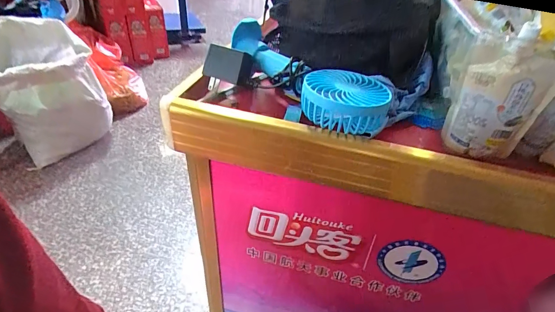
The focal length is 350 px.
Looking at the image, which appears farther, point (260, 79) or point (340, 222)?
point (260, 79)

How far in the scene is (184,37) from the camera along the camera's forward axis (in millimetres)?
1962

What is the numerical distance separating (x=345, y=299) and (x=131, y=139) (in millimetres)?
1134

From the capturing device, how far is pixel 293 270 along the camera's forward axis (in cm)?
54.9

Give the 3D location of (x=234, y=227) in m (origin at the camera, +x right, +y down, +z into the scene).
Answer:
(-0.066, 0.110, 0.534)

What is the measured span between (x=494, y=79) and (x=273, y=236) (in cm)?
34.9

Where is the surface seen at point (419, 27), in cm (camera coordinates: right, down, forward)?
(19.9, -18.0, 47.9)

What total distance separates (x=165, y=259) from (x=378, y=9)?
0.893 meters

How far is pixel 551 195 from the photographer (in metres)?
0.336

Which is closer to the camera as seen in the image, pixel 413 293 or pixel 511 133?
pixel 511 133

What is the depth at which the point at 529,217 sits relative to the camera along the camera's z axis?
1.179 ft

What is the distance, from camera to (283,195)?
1.490ft

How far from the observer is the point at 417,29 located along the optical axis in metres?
0.477

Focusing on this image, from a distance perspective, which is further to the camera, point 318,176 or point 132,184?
point 132,184

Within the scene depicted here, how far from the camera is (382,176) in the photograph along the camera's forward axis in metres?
0.382

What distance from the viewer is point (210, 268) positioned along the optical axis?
0.636 metres

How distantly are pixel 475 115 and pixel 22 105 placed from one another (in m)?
1.298

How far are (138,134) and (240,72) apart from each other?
41.32 inches

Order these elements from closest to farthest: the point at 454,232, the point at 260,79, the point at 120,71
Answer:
the point at 454,232, the point at 260,79, the point at 120,71

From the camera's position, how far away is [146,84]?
62.96 inches

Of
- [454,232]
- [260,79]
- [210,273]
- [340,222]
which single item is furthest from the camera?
[210,273]

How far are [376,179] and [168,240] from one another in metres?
0.855

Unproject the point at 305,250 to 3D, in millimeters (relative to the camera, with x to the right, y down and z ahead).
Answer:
(43, 144, 516)
